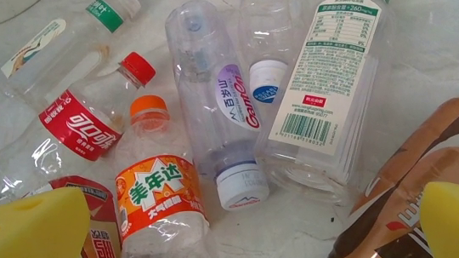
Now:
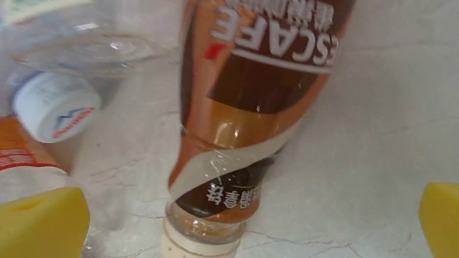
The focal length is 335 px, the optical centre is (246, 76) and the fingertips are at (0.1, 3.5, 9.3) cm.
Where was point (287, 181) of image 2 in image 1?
out of view
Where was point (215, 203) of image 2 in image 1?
out of view
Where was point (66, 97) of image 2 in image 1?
[257, 187]
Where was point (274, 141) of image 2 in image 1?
out of view
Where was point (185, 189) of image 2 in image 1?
out of view
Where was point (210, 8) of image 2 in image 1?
[403, 198]
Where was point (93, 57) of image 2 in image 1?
[289, 173]
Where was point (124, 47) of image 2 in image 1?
[314, 178]
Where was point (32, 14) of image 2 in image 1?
[291, 143]
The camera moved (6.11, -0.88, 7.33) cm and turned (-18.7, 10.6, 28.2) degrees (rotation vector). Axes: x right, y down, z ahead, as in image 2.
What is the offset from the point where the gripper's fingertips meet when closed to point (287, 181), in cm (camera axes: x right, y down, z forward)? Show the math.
Match in image 1: out of view, so can't triangulate
Estimated depth ≈ 14.5 cm
Right of the camera = (x − centre x) × depth / focal length = (287 − 246) × 14.5 / 335 = 1.8 cm
Down from the camera = (y − centre y) × depth / focal length = (181 − 76) × 14.5 / 335 = 4.5 cm
Offset = (right, down, depth) − fingertips = (1.8, 4.5, 14.5) − (0.1, 3.5, 9.3) = (1.7, 1.0, 5.2) cm
Would the fingertips close on that exact spot? no
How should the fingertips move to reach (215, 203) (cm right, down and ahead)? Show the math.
Match in image 1: out of view, so can't triangulate
Estimated depth ≈ 11.7 cm
Right of the camera = (x − centre x) × depth / focal length = (215 − 246) × 11.7 / 335 = -1.1 cm
Down from the camera = (y − centre y) × depth / focal length = (203 − 76) × 11.7 / 335 = 4.4 cm
Offset = (right, down, depth) − fingertips = (-1.1, 4.4, 11.7) − (0.1, 3.5, 9.3) = (-1.2, 0.9, 2.4) cm
Would the fingertips close on that exact spot? no
